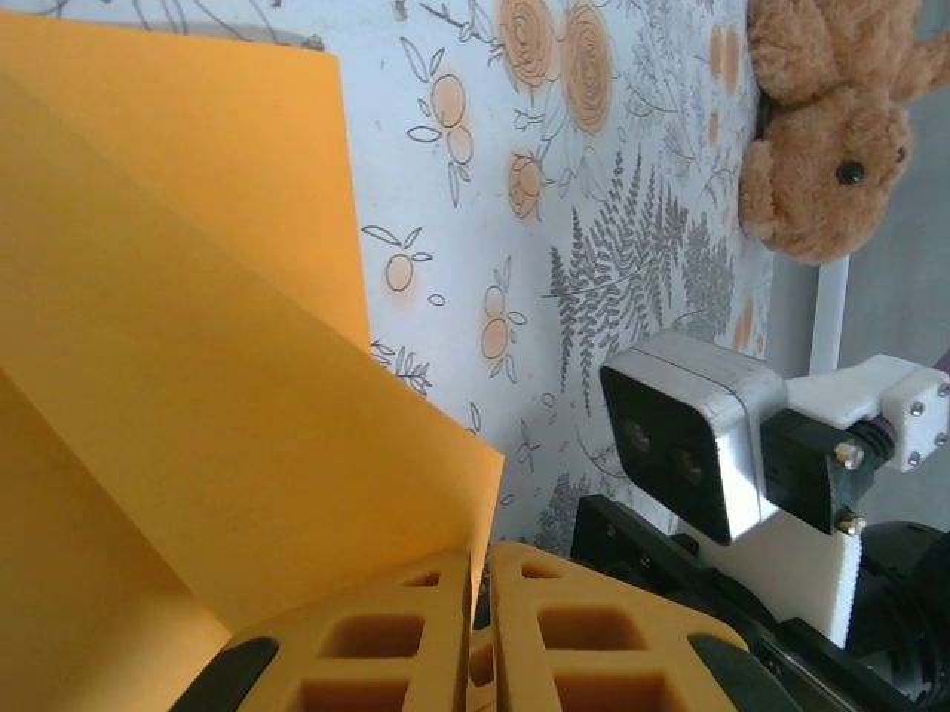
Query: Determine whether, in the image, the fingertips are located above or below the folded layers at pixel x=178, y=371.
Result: In the image, the fingertips are below the folded layers at pixel x=178, y=371.
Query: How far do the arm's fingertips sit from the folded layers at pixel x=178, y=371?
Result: 55 mm, roughly.
